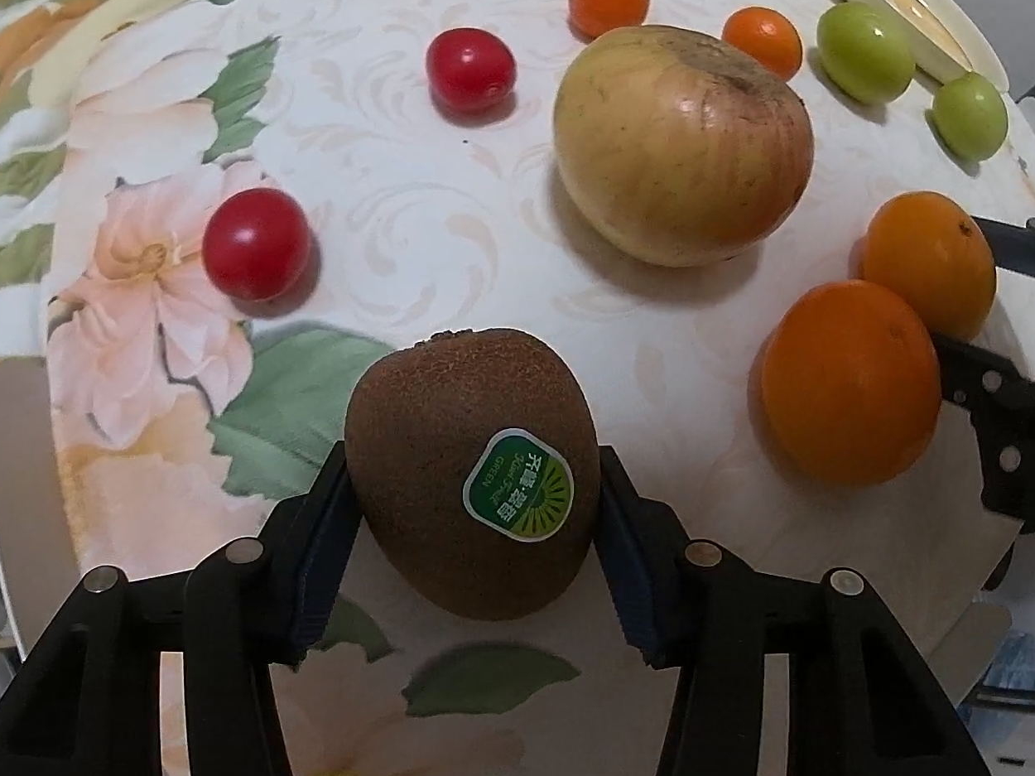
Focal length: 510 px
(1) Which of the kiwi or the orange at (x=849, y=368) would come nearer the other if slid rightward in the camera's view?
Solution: The kiwi.
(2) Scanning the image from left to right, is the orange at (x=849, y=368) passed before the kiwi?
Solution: No.
